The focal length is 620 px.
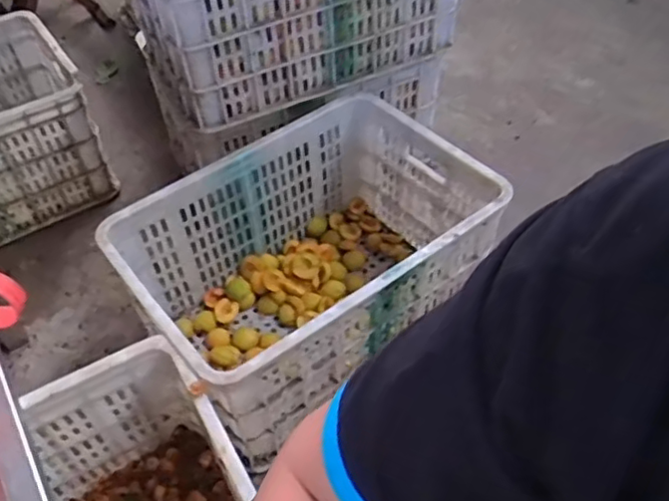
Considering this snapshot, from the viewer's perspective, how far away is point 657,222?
0.211 meters

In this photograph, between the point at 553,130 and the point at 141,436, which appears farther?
the point at 553,130

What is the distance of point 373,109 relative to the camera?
1010mm

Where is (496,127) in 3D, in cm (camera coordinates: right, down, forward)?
(34.2, -26.0, 134.6)

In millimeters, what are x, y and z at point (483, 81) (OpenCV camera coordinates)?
(357, -408, 1531)

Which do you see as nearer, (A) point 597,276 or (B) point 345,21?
(A) point 597,276

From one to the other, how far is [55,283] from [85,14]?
0.927m

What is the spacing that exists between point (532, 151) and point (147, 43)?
800 mm

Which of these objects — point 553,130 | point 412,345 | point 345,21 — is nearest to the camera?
point 412,345

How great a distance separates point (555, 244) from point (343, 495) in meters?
0.197

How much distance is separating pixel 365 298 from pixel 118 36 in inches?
49.20

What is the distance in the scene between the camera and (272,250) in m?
1.144

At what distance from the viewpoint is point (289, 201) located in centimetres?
110.6

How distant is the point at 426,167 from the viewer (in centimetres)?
101.8

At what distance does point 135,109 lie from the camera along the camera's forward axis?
1.516 m

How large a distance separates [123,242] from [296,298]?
1.016 ft

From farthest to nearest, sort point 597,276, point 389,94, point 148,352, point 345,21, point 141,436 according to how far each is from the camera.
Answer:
point 389,94 > point 345,21 > point 141,436 > point 148,352 > point 597,276

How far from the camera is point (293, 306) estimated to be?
1.069 m

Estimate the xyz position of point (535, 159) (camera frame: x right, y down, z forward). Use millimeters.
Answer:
(421, -189, 1330)

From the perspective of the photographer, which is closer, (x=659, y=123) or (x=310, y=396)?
(x=310, y=396)

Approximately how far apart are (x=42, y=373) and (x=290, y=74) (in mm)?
651

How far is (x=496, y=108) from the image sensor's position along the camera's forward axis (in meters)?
1.365

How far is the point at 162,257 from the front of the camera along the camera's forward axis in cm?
99.5
